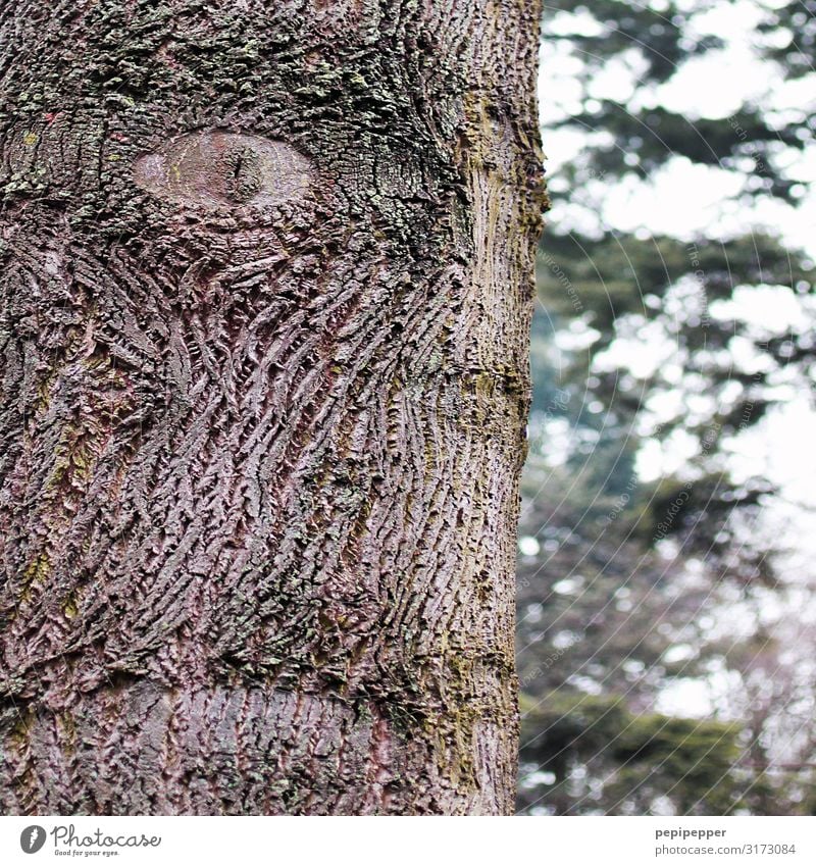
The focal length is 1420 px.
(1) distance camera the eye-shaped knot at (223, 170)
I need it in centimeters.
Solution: 97.2 cm
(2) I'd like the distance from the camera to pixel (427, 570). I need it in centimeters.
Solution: 94.1 cm
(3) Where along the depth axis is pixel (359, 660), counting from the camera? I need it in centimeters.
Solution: 90.4 cm
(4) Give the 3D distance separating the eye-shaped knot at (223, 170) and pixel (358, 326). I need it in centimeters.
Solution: 14.2 cm
